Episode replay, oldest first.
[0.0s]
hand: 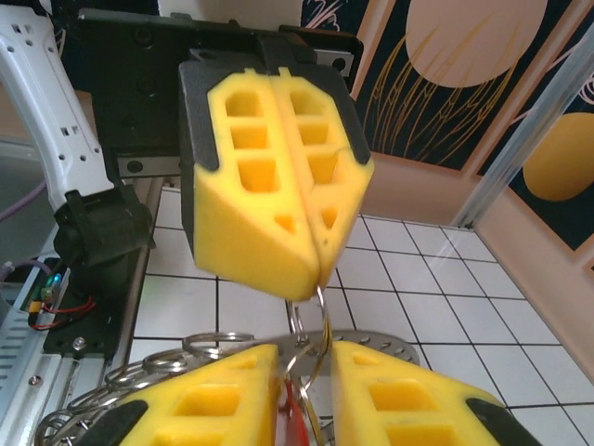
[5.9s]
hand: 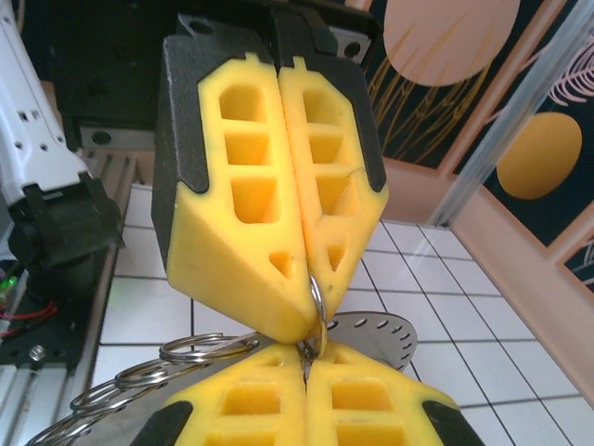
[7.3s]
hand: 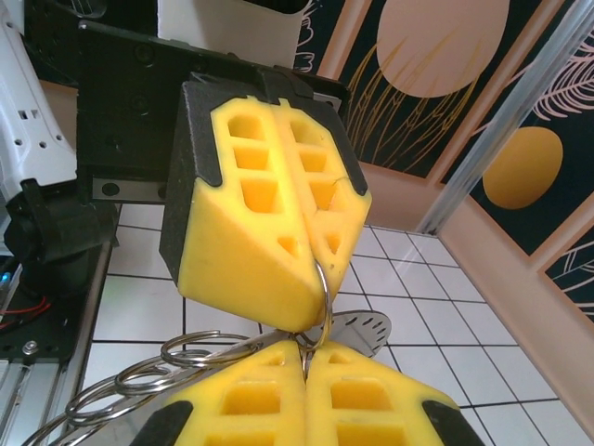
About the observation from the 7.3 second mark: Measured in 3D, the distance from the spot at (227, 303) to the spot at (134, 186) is 7.3 cm.
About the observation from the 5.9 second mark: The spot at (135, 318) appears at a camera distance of 43.2 cm.
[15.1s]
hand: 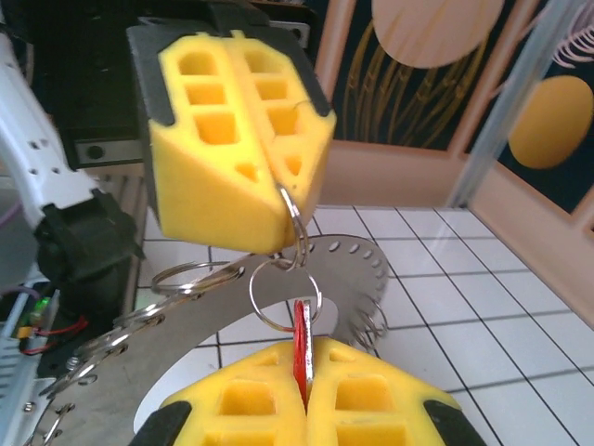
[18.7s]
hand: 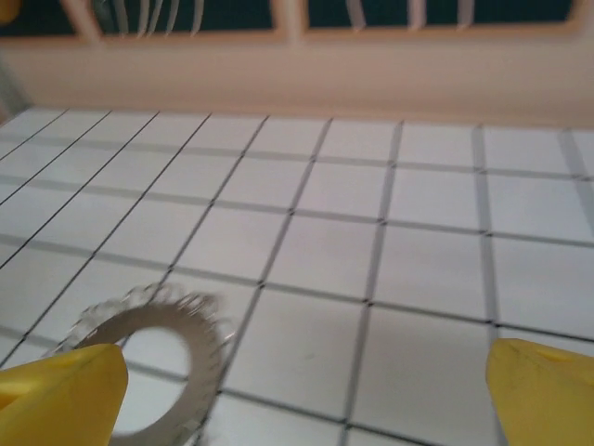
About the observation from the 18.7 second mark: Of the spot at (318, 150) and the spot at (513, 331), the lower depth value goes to the spot at (513, 331).
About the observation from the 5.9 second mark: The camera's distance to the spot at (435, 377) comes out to 50.8 cm.
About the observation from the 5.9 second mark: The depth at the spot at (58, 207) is 33.6 cm.
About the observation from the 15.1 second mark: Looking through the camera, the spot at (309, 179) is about 9.0 cm away.
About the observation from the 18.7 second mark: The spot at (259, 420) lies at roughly 26.0 cm from the camera.
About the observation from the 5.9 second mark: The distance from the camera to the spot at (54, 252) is 32.8 cm.
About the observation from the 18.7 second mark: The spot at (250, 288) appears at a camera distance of 34.2 cm.
